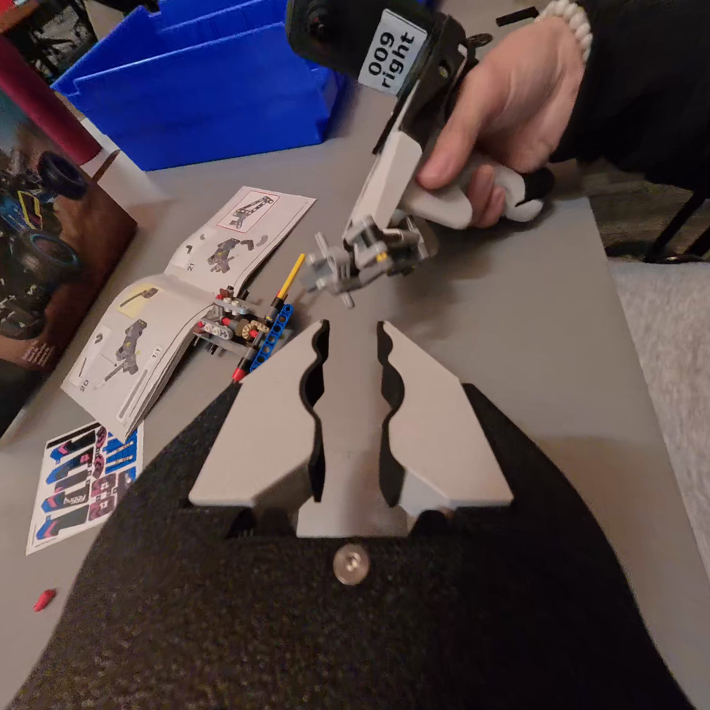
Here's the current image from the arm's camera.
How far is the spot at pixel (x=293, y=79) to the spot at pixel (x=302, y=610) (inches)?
15 inches.

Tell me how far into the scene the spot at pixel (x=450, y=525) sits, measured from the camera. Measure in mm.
63 millimetres.

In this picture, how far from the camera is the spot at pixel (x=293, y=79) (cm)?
29 centimetres.

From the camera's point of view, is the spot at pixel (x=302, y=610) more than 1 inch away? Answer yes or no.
Yes.

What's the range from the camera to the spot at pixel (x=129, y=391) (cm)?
23 centimetres.

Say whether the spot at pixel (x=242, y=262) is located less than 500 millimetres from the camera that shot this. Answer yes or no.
Yes.

